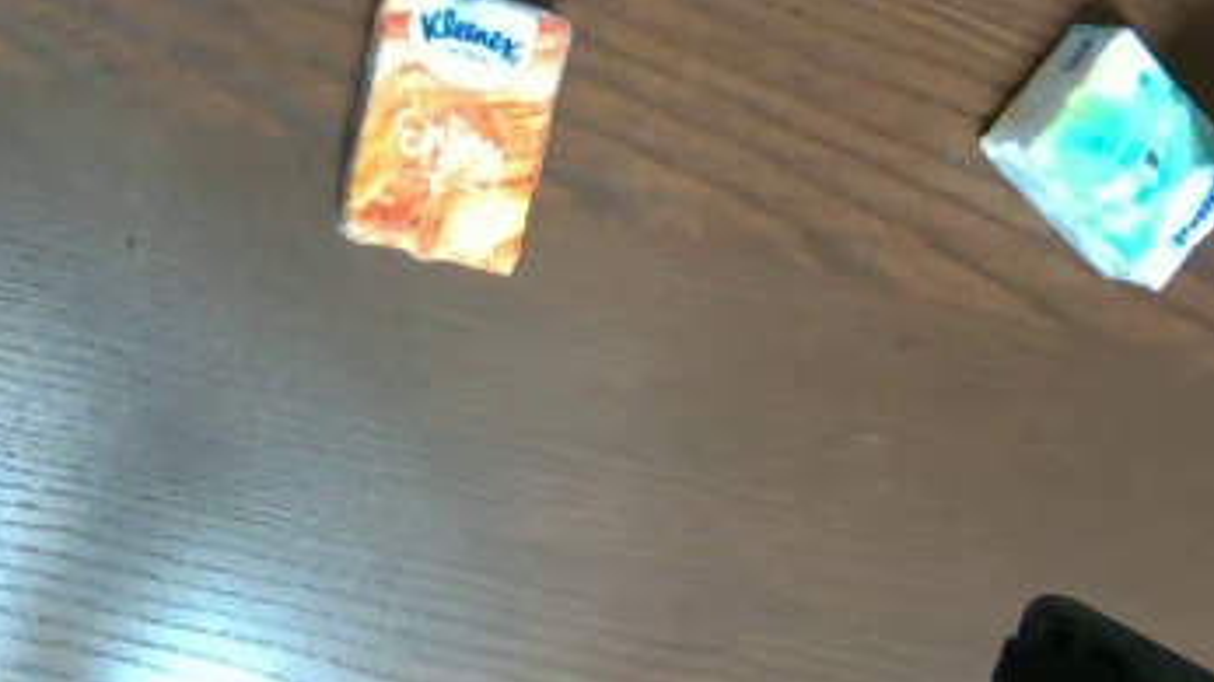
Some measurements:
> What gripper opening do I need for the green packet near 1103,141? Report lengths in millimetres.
Around 74 mm
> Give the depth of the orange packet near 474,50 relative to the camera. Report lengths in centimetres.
Around 31.1 cm
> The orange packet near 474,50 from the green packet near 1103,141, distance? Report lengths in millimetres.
Around 205 mm
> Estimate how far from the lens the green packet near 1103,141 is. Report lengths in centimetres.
Around 35.5 cm
